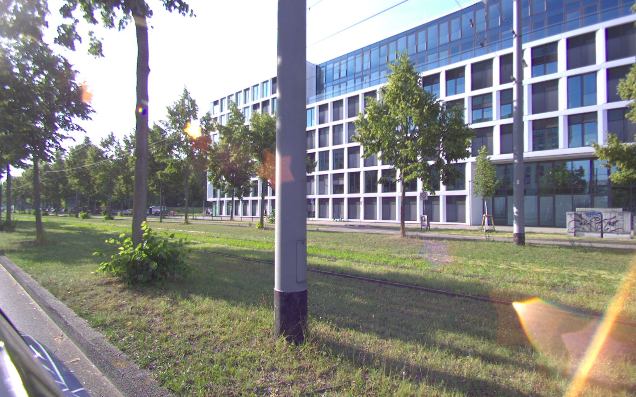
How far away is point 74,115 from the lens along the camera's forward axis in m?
13.3

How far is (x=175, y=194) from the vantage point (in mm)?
55909

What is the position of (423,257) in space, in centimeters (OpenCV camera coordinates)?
(317, 168, 953)

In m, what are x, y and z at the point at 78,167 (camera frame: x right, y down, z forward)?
(-34.20, -4.29, 48.09)

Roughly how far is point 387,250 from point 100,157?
1570 inches

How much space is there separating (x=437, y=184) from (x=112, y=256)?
11.9 meters

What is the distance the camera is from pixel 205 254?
404 inches

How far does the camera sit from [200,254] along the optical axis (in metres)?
10.1

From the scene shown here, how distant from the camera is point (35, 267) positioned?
24.6 ft

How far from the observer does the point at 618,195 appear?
28601 millimetres

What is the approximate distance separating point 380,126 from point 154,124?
71.8 feet

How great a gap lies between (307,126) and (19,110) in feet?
44.9

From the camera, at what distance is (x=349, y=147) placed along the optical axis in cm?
4520

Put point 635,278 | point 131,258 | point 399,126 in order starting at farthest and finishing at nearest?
point 399,126 > point 131,258 > point 635,278

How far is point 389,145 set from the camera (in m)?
13.4

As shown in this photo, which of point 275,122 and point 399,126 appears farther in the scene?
point 399,126

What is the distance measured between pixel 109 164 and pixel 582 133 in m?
49.7

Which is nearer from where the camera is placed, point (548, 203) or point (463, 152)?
point (463, 152)

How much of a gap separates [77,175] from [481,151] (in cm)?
4942

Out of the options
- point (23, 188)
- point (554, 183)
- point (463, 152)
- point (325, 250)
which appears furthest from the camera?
point (23, 188)

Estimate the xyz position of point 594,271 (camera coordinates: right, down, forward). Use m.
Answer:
(6.00, 1.54, 7.05)

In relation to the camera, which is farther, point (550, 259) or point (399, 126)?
point (399, 126)

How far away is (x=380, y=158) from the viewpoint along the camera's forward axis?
52.2 feet
